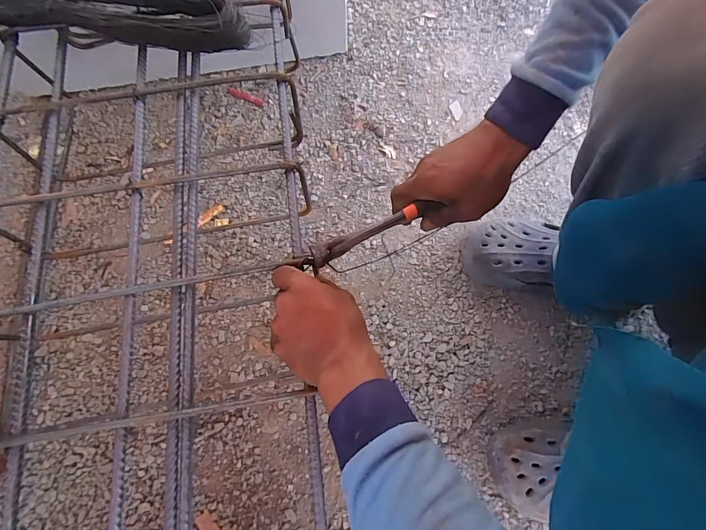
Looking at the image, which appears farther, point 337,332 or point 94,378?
point 94,378

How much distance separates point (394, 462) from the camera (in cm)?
22.1

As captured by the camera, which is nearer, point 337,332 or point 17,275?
point 337,332

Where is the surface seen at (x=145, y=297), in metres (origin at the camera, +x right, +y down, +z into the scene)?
(-0.315, 0.049, 0.556)

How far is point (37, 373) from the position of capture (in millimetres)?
525

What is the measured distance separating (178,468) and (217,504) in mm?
70

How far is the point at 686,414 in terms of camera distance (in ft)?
0.49

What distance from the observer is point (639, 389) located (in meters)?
0.17

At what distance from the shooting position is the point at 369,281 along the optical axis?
21.76 inches

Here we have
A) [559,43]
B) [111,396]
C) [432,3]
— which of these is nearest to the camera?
[559,43]

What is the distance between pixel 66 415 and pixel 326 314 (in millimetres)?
447

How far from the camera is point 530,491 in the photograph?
41.8cm

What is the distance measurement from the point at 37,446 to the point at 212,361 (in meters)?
0.25

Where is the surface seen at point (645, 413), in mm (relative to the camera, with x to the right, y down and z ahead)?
(128, 65, 161)

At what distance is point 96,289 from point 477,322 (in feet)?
1.90

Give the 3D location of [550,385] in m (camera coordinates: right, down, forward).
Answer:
(0.268, 0.164, 0.498)

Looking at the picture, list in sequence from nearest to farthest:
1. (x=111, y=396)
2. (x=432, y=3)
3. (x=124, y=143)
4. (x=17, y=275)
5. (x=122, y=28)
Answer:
(x=122, y=28) → (x=111, y=396) → (x=17, y=275) → (x=124, y=143) → (x=432, y=3)

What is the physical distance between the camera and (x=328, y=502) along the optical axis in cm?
46.6

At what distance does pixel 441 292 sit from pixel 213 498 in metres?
0.41

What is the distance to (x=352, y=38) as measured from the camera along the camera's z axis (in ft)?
2.30

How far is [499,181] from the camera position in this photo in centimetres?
33.1

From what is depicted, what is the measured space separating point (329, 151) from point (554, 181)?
1.232ft

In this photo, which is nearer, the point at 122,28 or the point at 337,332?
the point at 337,332
